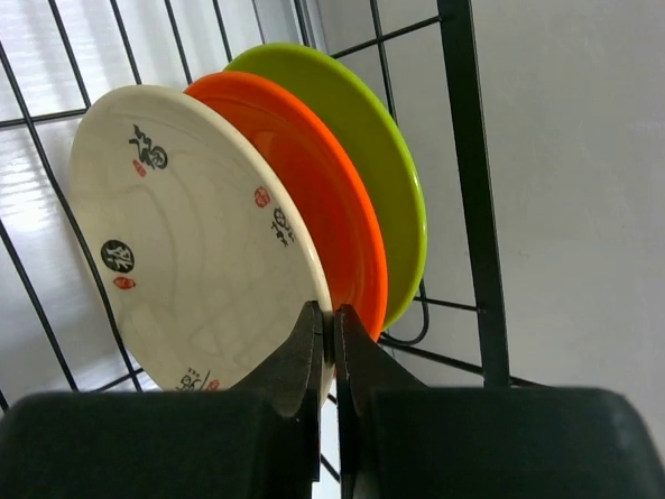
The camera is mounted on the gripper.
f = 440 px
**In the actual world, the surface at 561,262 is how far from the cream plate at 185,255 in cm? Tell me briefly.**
22.3 centimetres or so.

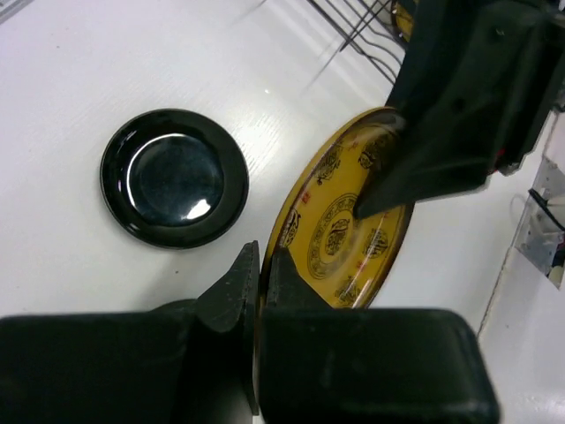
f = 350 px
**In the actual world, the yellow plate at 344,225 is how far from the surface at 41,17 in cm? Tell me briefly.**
37.9 centimetres or so.

